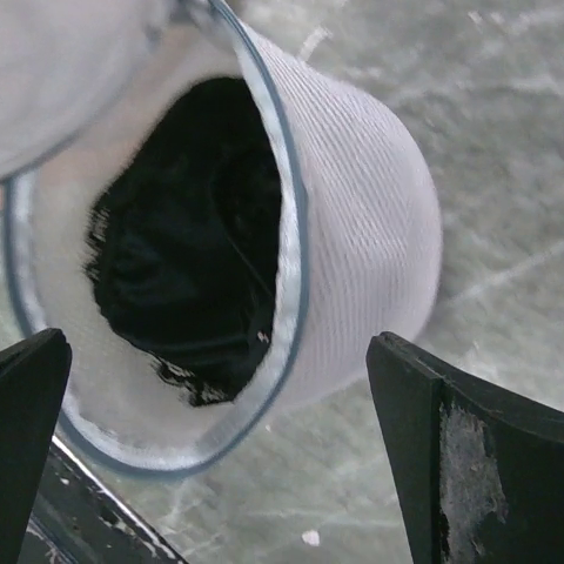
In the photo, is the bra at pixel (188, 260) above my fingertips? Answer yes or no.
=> Yes.
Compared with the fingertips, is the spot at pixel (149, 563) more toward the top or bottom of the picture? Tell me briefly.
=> The spot at pixel (149, 563) is closer to the bottom edge than the fingertips.
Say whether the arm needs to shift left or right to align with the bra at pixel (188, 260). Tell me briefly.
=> Hmm, left.
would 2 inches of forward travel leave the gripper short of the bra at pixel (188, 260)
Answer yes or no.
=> yes
